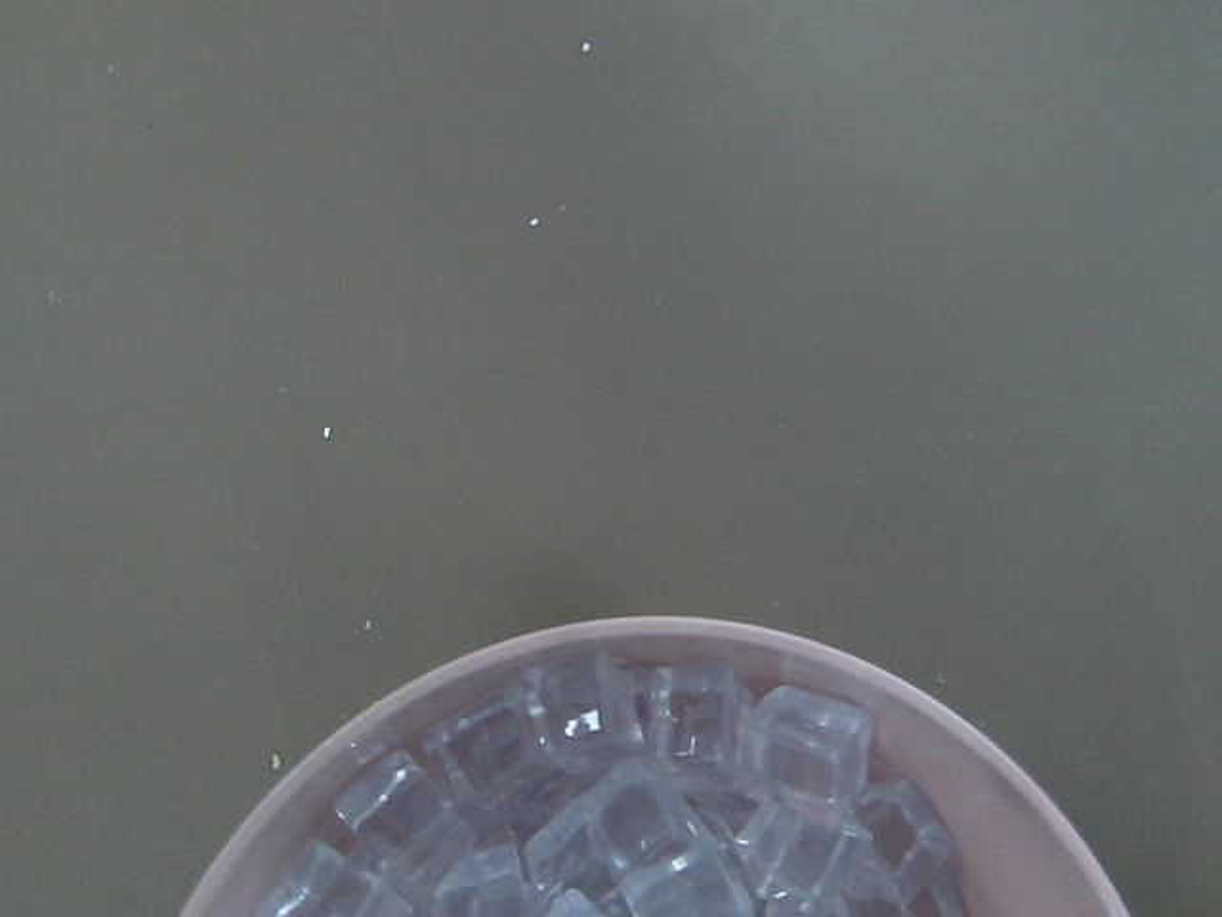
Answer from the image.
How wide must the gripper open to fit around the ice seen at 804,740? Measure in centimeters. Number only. 2.8
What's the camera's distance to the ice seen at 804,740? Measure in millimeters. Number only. 198
